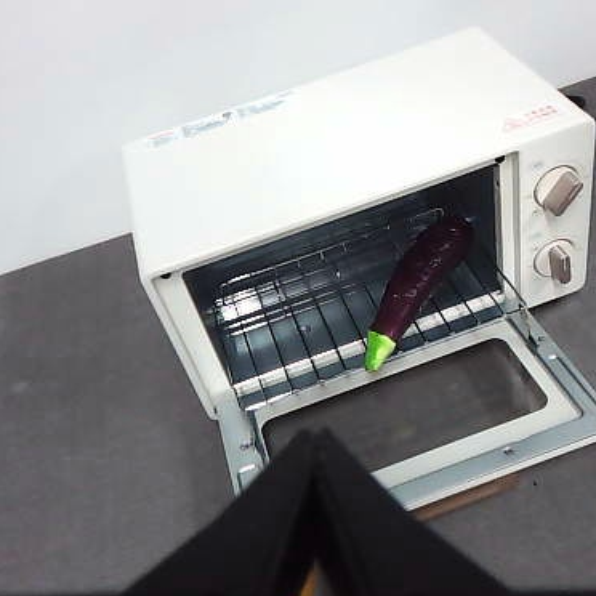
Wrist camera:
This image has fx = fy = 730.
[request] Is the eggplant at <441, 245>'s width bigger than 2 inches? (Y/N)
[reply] N
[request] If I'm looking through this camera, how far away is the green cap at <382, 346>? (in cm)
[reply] Around 57.4 centimetres
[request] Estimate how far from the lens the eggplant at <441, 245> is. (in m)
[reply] Around 0.611 metres
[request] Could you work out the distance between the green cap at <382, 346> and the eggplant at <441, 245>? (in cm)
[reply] Around 10.5 centimetres
